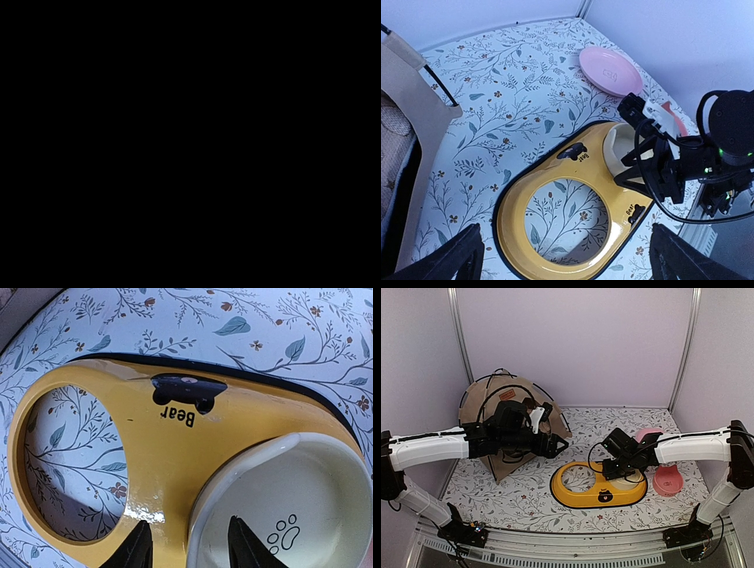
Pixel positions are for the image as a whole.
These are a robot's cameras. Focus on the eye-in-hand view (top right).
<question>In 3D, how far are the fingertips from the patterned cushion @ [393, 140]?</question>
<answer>26.0cm</answer>
